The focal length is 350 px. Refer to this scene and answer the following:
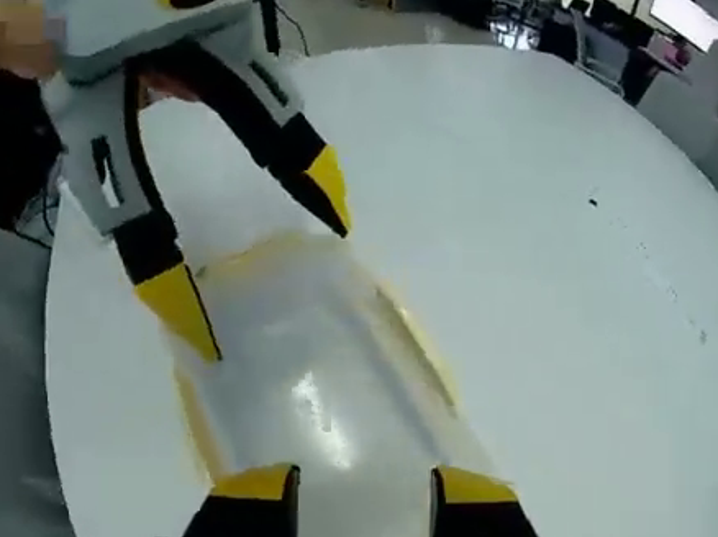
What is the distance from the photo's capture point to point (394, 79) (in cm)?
46.8

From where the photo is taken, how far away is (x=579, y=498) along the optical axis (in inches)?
6.28

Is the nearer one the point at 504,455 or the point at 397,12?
the point at 504,455

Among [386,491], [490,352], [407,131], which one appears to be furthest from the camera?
[407,131]

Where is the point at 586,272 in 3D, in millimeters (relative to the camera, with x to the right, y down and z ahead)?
(208, -1, 268)

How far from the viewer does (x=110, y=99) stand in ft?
0.282

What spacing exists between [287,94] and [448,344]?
0.183 metres

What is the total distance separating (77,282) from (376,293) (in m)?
0.284

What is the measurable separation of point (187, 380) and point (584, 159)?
0.508 m

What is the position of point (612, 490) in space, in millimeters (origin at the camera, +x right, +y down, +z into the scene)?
(184, 154, 159)

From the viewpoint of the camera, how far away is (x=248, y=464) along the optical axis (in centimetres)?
17.8

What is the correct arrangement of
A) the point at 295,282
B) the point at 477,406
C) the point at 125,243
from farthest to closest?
the point at 295,282, the point at 477,406, the point at 125,243

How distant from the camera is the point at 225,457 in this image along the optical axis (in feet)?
0.588

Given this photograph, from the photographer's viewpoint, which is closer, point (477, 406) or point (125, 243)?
point (125, 243)

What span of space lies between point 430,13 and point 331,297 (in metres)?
4.405

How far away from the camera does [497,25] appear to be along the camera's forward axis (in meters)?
3.135

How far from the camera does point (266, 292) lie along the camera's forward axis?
0.248 meters

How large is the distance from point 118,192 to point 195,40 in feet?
0.224

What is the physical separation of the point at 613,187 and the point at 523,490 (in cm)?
38.4

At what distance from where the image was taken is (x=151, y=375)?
20.7 cm

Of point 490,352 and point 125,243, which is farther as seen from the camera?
point 490,352

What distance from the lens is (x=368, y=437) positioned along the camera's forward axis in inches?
7.49

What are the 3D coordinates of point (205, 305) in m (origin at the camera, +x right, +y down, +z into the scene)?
(-0.115, 0.026, 0.241)
